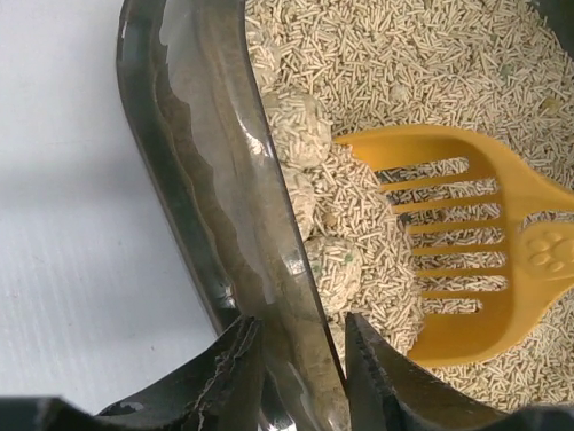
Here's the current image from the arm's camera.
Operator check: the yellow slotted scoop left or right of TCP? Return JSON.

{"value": "right"}

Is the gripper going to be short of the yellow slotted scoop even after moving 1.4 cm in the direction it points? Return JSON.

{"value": true}

